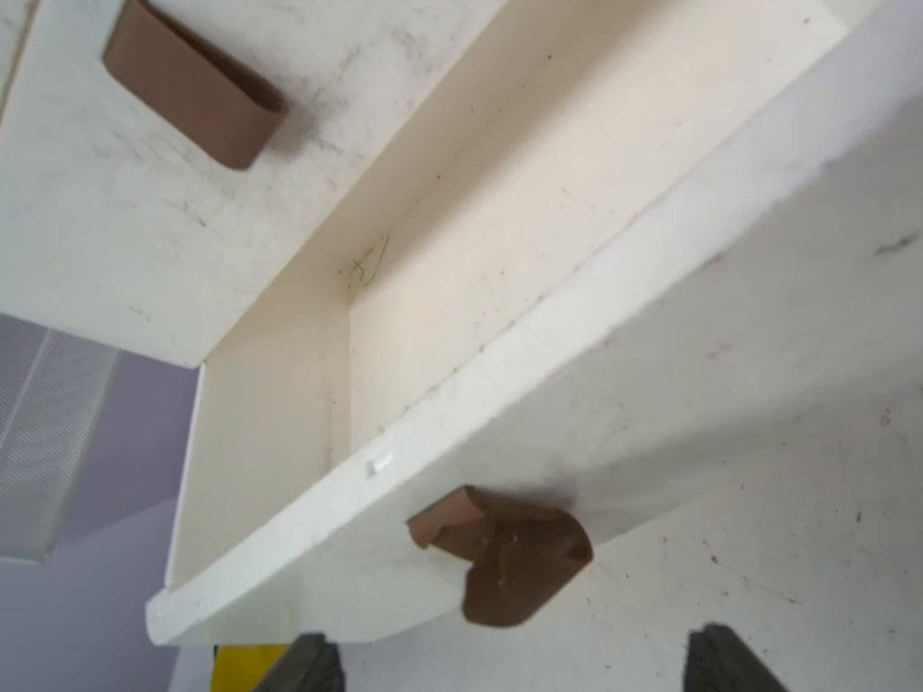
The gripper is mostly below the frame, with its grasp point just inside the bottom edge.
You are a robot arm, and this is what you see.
* **gripper tip distance to the small brown tab handle located at (186, 79):** 14 cm
* **required lateral move for the drawer located at (799, 131):** Right
* **the drawer located at (799, 131) observed depth:** 6 cm
